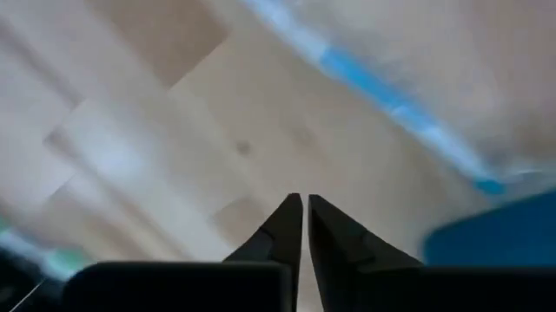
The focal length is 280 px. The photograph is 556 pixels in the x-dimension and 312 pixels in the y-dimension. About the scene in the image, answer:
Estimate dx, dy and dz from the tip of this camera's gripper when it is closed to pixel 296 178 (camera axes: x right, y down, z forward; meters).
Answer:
(0.001, -0.006, 0.054)

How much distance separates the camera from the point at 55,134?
16.8 cm

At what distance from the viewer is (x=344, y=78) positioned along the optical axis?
5.30 inches

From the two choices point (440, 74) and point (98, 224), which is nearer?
point (440, 74)

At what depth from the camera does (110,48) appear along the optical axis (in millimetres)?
141

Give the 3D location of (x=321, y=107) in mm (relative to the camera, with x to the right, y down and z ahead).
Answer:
(22, -25, 143)

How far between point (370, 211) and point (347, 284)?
0.112 meters

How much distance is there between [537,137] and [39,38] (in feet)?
0.831

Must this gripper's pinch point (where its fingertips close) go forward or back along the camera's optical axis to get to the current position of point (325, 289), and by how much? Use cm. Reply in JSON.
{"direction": "back", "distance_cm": 2.8}

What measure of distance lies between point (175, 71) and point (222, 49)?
28 mm

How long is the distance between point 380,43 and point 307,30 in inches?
1.31

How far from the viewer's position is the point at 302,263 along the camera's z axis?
0.639ft

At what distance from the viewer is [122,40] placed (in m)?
0.138

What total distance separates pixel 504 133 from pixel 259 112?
4.82 inches

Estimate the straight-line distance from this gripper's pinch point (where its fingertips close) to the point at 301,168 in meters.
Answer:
0.053

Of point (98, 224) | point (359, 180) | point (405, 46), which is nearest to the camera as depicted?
point (405, 46)

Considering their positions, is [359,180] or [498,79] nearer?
[498,79]

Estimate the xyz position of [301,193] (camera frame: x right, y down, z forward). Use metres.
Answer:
(0.015, 0.022, 0.168)

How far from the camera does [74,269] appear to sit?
0.715 ft

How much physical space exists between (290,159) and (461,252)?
0.104 m

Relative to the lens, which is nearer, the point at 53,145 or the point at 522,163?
the point at 522,163

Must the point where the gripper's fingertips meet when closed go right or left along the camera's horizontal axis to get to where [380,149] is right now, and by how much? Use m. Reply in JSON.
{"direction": "right", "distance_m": 0.044}

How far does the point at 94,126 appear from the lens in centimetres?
16.2

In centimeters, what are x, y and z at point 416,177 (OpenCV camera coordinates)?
(7.6, 1.1, 15.5)

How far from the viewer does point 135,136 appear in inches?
6.41

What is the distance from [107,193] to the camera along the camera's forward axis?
0.608ft

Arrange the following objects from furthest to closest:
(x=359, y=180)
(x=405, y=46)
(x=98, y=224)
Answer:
1. (x=98, y=224)
2. (x=359, y=180)
3. (x=405, y=46)
